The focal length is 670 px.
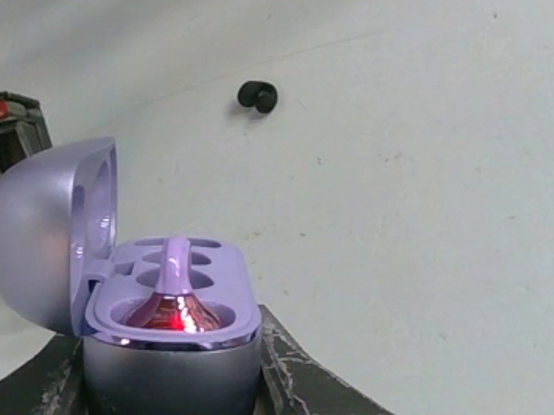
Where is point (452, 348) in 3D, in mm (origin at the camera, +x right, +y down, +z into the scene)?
(83, 69, 334)

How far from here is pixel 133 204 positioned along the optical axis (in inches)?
17.53

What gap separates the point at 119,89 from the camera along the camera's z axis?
503mm

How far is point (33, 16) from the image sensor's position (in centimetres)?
58.7

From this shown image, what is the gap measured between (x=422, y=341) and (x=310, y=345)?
0.188 feet

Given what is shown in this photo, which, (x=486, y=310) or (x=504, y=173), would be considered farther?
(x=504, y=173)

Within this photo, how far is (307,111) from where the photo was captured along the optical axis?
1.416ft

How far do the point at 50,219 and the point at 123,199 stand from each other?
14.34 inches

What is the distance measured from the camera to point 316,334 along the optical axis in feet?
1.181

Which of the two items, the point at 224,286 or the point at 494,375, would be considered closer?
the point at 224,286

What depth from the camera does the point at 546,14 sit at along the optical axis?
0.405 metres

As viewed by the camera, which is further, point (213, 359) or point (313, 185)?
point (313, 185)

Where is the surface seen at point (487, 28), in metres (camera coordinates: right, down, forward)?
(0.120, -0.104, 0.414)

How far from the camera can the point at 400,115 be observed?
1.334 ft

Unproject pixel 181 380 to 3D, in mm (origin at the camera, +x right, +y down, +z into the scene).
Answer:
(-14, 24, 92)

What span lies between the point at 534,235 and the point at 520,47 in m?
0.117

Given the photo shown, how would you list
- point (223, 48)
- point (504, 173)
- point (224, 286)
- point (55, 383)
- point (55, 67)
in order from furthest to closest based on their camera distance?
point (55, 67) → point (223, 48) → point (504, 173) → point (224, 286) → point (55, 383)

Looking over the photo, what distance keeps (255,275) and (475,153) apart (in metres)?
0.137

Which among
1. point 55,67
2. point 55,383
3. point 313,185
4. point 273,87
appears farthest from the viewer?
point 55,67

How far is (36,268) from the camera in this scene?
0.093 m

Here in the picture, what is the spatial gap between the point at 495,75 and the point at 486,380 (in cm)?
17.3

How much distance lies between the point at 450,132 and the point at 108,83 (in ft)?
0.858

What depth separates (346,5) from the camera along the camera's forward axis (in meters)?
0.461
